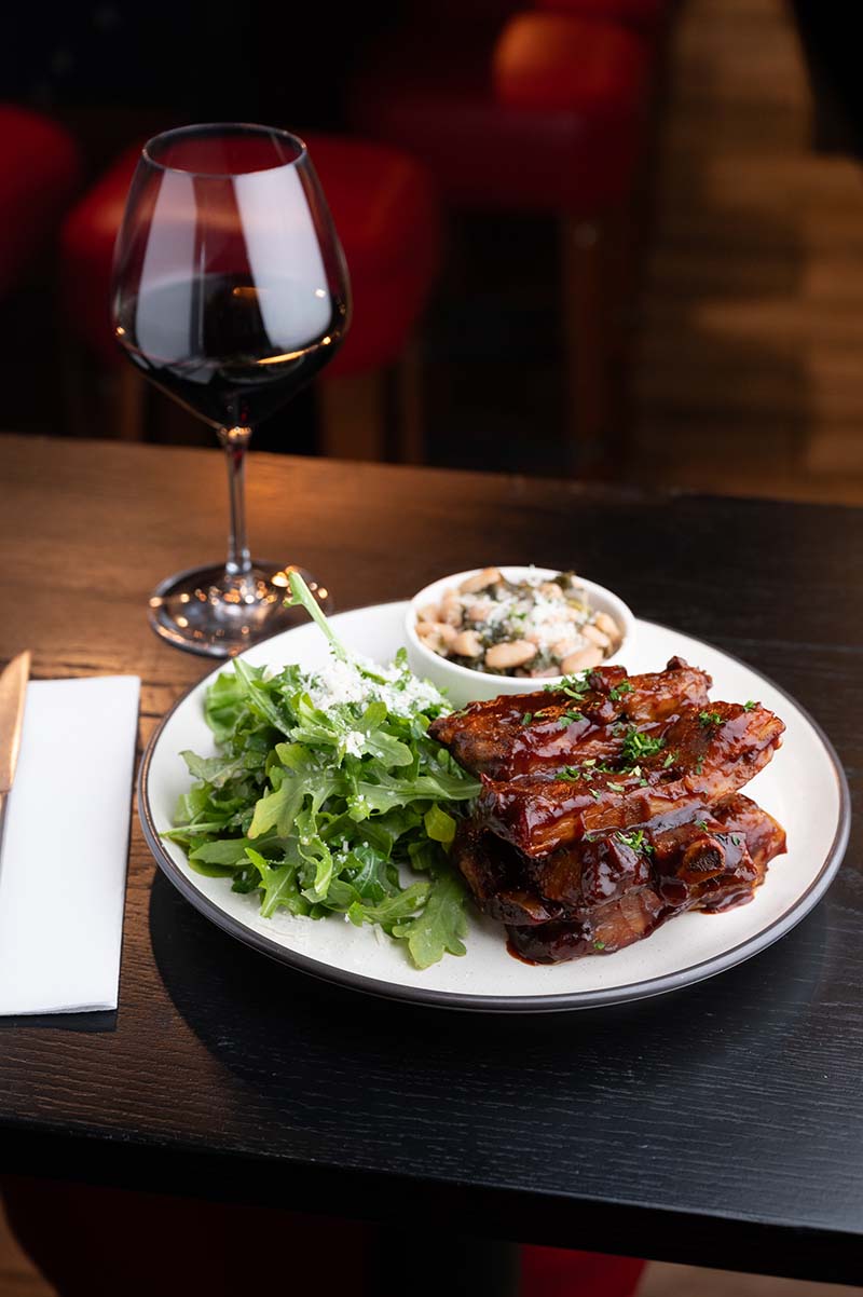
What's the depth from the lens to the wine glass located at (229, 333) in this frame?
~104.0 cm
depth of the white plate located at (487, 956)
~85.1 cm
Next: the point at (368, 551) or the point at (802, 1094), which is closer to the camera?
the point at (802, 1094)
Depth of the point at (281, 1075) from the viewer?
~83.5 cm
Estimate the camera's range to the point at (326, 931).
~85.9 cm
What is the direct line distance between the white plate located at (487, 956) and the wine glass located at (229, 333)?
~33.4 cm
